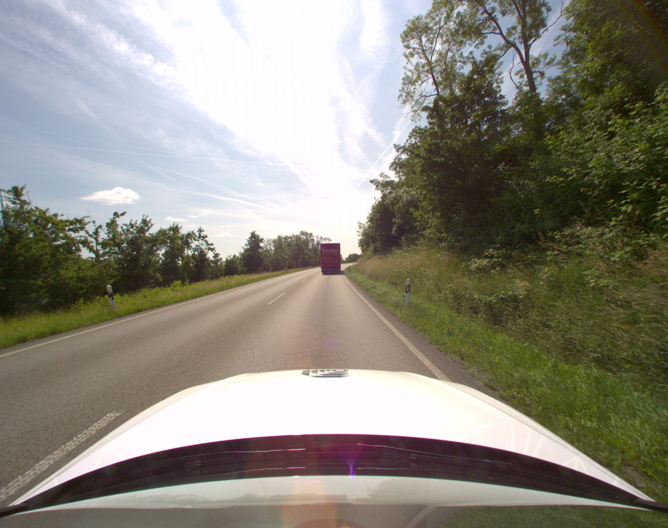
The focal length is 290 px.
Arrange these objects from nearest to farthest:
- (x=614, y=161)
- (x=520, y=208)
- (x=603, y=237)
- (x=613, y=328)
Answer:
(x=613, y=328) → (x=603, y=237) → (x=614, y=161) → (x=520, y=208)

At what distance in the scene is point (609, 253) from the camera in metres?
5.86

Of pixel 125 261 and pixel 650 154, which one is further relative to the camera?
pixel 125 261

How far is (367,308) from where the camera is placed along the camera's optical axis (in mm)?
9318

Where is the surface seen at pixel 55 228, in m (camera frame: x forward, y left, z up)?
(20.00, 20.41, 2.55)

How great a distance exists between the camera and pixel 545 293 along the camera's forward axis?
6.28 m

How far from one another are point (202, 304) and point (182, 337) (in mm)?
5574

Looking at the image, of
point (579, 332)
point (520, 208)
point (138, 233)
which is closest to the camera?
point (579, 332)

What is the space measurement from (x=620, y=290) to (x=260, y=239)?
249ft

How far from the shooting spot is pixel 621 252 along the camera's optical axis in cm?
599

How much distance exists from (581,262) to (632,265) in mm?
1117

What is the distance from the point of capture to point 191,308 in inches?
396

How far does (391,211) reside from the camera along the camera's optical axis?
31.2 meters

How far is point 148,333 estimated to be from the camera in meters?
6.37

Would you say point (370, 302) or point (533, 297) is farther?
point (370, 302)

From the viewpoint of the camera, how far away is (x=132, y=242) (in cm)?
2863

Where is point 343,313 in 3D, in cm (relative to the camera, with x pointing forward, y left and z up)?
(850, -27, -144)

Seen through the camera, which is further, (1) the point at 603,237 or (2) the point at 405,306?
(2) the point at 405,306

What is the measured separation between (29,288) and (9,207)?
7762 mm

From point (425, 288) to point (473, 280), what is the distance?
14.0 feet

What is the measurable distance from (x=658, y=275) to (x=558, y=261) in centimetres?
179

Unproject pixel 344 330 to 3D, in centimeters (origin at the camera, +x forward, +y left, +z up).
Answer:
(658, -22, -149)

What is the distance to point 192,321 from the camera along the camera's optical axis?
7719mm
